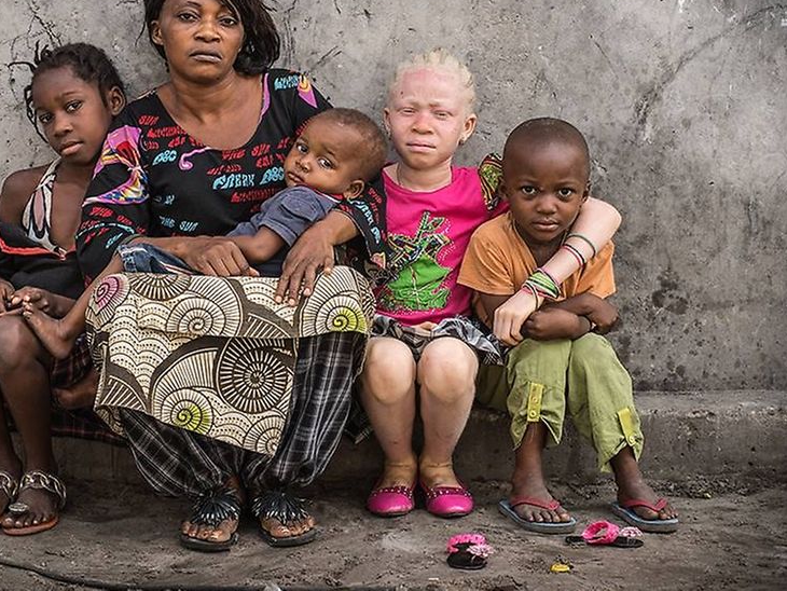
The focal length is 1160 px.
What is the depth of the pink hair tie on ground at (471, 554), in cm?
313.3
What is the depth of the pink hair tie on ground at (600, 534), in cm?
330.9
